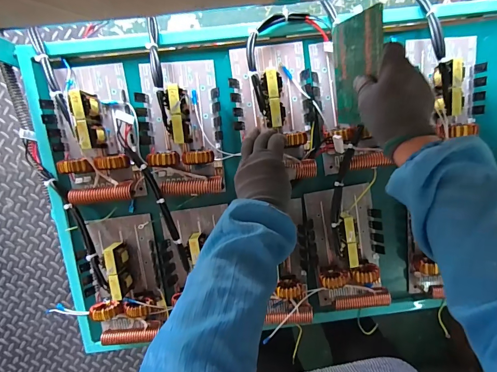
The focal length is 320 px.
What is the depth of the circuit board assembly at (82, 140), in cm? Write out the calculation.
Endpoints: (80, 80), (80, 205)
Physical size ~ 20.8 cm
Size in the image = 205 - 80 = 125 px
Depth = focal length * physical size / size in the image = 320 * 20.8 / 125 = 53.2 cm
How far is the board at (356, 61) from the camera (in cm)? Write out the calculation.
Endpoints: (357, 14), (359, 124)
Physical size ~ 15.8 cm
Size in the image = sqrt((359 - 357)**2 + (124 - 14)**2) = 110 px
Depth = focal length * physical size / size in the image = 320 * 15.8 / 110 = 46.0 cm
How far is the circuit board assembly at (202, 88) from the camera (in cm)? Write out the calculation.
Endpoints: (197, 60), (197, 149)
Physical size ~ 14.9 cm
Size in the image = 149 - 60 = 89 px
Depth = focal length * physical size / size in the image = 320 * 14.9 / 89 = 53.6 cm
